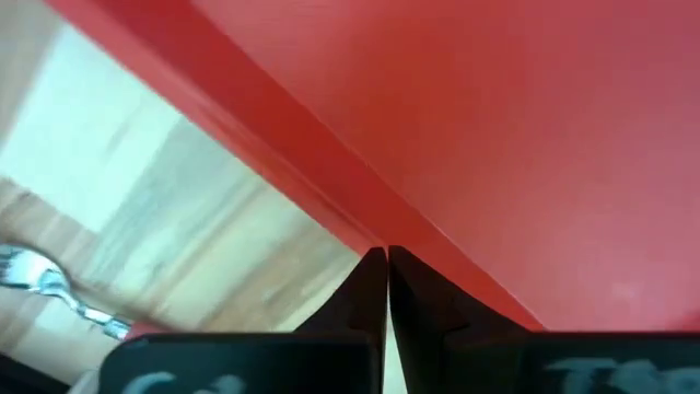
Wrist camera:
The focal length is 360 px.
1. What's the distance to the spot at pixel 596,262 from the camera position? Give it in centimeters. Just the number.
16
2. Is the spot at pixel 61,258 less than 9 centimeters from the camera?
nope
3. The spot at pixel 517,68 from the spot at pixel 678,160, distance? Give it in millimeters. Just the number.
79
